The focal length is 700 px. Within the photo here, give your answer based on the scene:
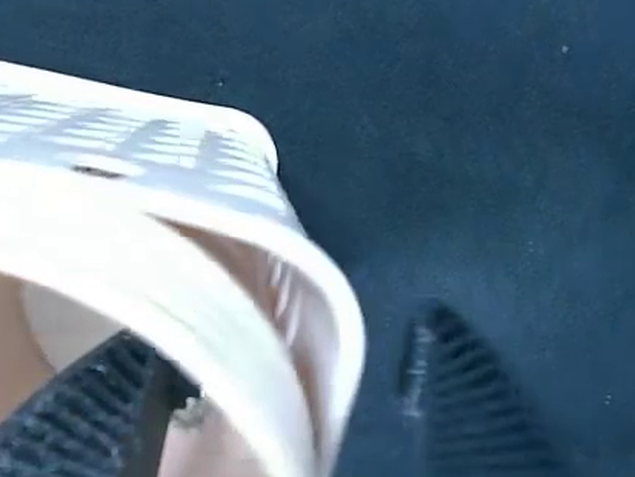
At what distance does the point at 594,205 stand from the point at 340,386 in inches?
8.55

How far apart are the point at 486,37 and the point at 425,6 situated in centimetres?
2.5

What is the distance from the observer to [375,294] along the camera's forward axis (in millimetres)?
276

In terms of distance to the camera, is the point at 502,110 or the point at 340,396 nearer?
the point at 340,396

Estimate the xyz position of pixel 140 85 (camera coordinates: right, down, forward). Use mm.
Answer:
(-62, -54, 241)

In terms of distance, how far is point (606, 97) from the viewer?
271mm

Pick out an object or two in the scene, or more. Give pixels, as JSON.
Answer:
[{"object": "paper cup", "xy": [69, 266]}]

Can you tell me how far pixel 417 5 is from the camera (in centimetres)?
25.1

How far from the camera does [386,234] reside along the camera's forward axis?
270 mm

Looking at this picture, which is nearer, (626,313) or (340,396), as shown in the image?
(340,396)

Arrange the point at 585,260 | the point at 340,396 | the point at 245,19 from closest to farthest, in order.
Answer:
the point at 340,396 → the point at 245,19 → the point at 585,260

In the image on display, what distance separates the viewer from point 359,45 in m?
0.25

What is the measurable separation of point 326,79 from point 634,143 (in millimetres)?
119

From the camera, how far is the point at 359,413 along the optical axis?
288 millimetres

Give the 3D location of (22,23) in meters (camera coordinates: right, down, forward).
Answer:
(-0.100, -0.073, 0.229)

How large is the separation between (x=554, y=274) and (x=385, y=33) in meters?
0.12

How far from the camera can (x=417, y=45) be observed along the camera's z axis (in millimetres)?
254

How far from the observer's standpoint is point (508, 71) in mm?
262
